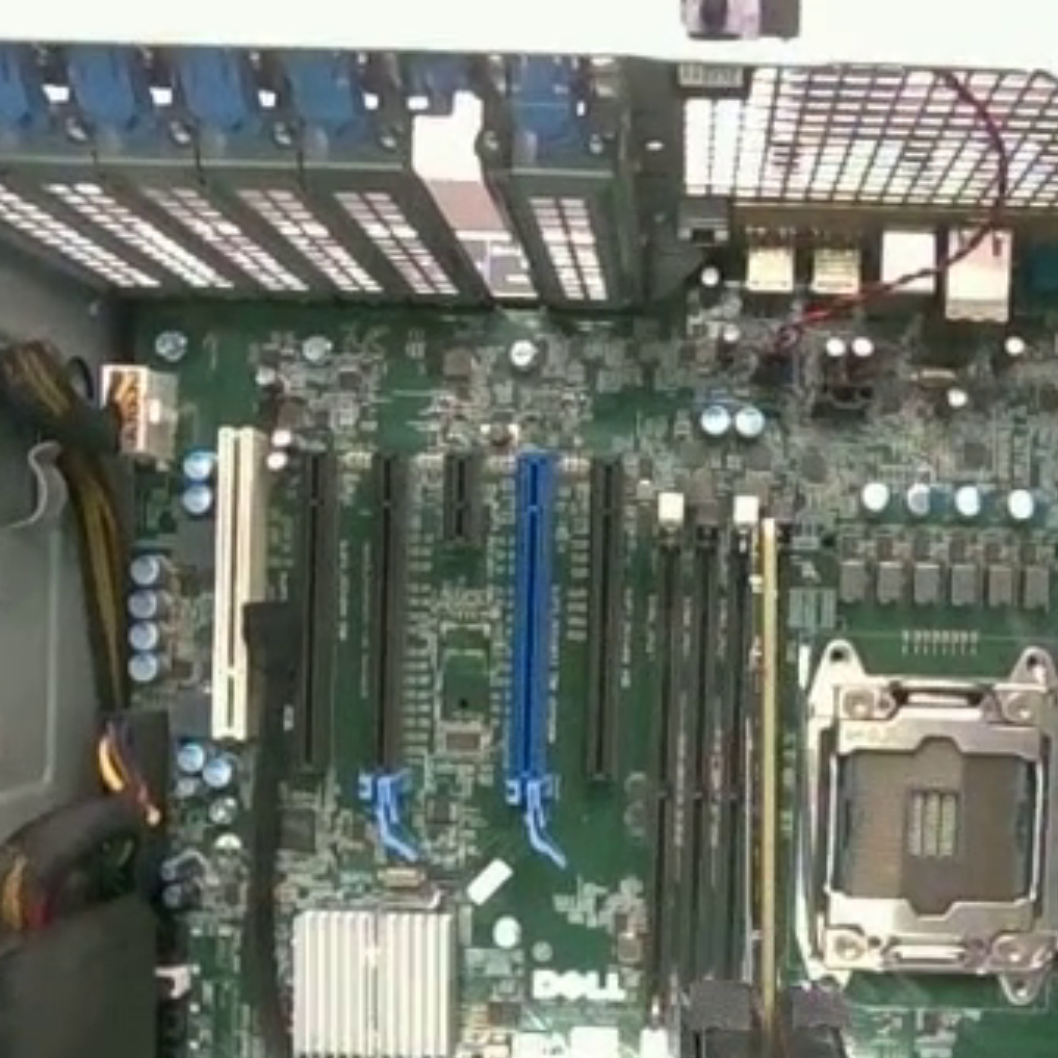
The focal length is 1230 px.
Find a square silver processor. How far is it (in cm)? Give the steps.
Pixel: (934, 794)
Opposite edges: (926, 971), (940, 675)
Size in pixels = √((940 − 926)² + (971 − 675)²) = 296 px
Physical size ≈ 8.5 cm
Distance from the camera = focal length × physical size ÷ size in pixels = 1230 × 8.5 ÷ 296 = 35.3 cm
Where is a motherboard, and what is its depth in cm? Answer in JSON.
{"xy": [831, 722], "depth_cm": 35.1}
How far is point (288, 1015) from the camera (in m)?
0.353
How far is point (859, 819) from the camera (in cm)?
35.1
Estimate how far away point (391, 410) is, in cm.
35.0
